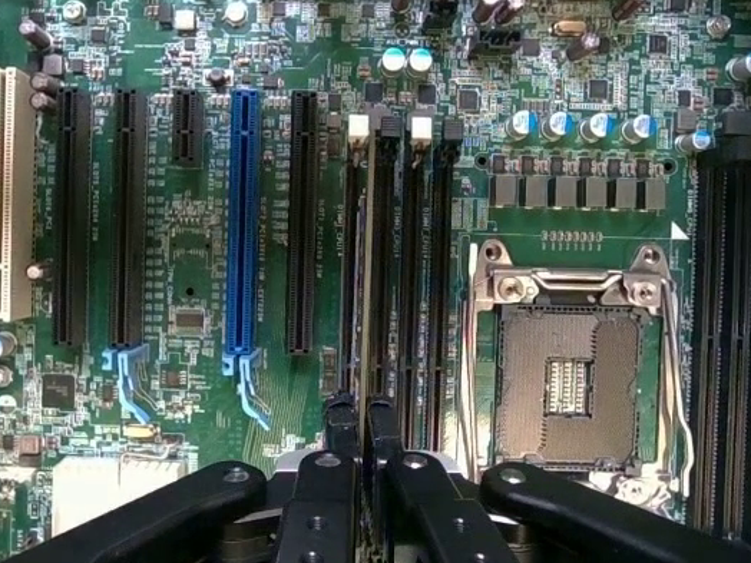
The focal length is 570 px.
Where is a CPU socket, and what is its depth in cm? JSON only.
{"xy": [568, 374], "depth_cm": 19.9}
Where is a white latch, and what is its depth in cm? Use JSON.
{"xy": [357, 126], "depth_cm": 18.4}
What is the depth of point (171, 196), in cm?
20.4
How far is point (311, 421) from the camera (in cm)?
20.3
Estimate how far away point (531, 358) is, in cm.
20.0
